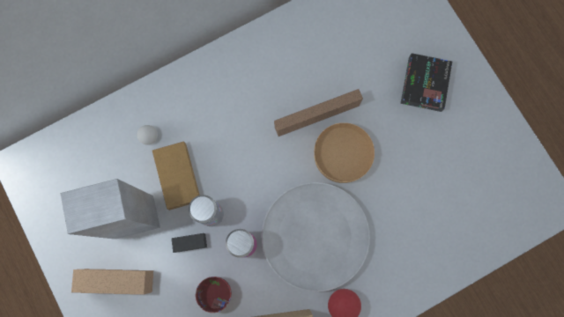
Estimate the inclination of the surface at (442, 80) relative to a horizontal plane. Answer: 0 degrees.
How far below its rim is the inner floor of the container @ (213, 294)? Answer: 4.7 centimeters.
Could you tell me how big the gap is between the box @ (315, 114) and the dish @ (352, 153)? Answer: 2.4 centimeters.
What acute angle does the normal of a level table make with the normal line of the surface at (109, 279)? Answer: 0 degrees.
